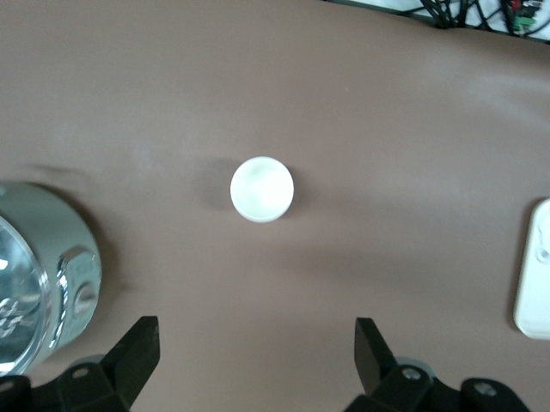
<question>Distance, please: fingertips to the pot seen at (42, 275). Give it in m.</question>
<answer>0.306</answer>
